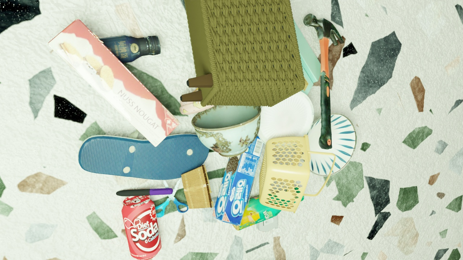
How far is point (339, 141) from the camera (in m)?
0.89
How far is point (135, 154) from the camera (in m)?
0.72
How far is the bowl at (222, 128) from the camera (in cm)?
76.7
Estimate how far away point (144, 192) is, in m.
0.76
